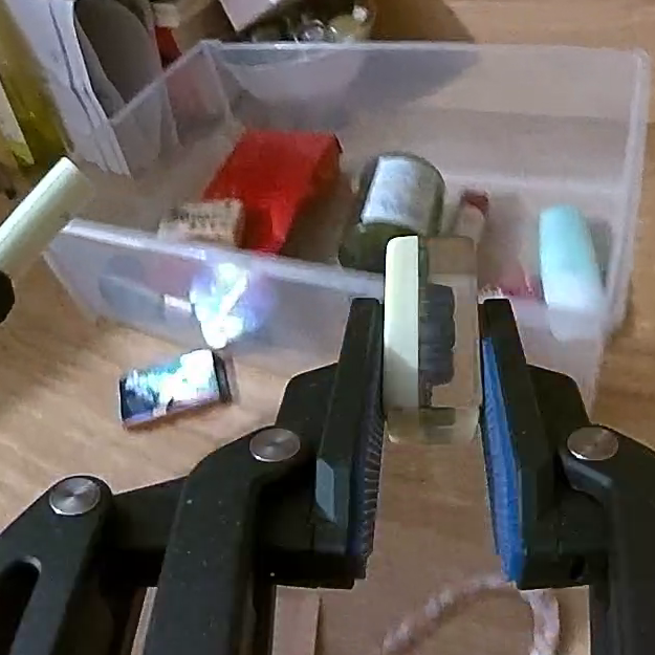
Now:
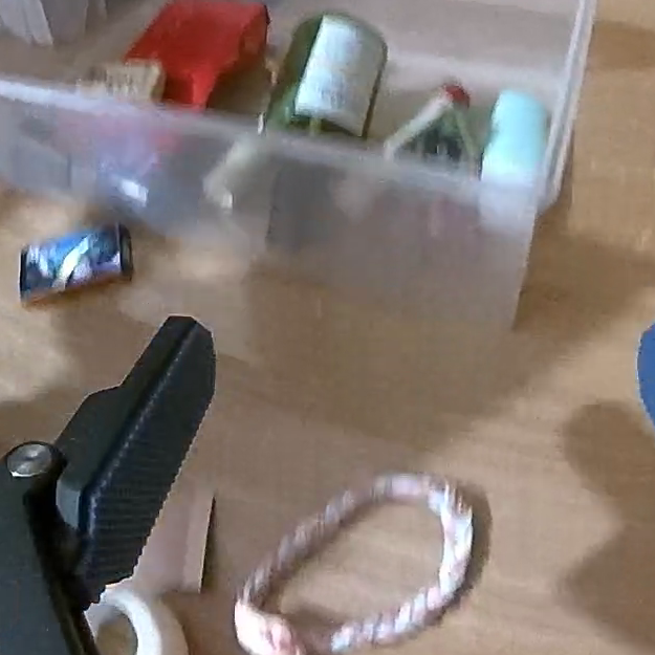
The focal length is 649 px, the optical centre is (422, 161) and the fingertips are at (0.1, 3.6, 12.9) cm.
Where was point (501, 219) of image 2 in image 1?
[572, 328]
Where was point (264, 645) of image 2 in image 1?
out of view
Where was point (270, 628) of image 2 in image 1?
out of view
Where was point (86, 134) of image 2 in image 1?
[173, 269]
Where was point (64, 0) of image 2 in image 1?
[138, 134]
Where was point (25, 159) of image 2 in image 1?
[114, 293]
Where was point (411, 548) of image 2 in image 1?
[505, 635]
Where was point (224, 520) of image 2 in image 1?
[331, 619]
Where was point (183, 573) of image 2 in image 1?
out of view
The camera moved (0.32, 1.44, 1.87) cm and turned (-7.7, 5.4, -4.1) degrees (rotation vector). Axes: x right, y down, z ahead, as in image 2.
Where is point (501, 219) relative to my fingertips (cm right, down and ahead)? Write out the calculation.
Same point in image 1: (572, 328)
Lens distortion: too large to triangulate
Depth by eye ≈ 17.3 cm
Right of the camera = (x − centre x) × depth ÷ focal length = (501 − 422) × 17.3 ÷ 649 = 2.1 cm
Down from the camera = (y − centre y) × depth ÷ focal length = (219 − 161) × 17.3 ÷ 649 = 1.5 cm
Offset = (right, down, depth) − fingertips = (2.1, 1.5, 17.3) − (0.1, 3.6, 12.9) = (2.0, -2.1, 4.4) cm
Between the fingers? no
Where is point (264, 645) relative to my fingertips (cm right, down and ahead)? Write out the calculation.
Same point in image 1: out of view, so can't triangulate
Depth by eye ≈ 13.0 cm
Right of the camera ≈ -4.1 cm
Down from the camera ≈ 12.5 cm
Offset = (right, down, depth) − fingertips = (-4.1, 12.5, 13.0) − (0.1, 3.6, 12.9) = (-4.2, 8.9, 0.1) cm
Between the fingers? no
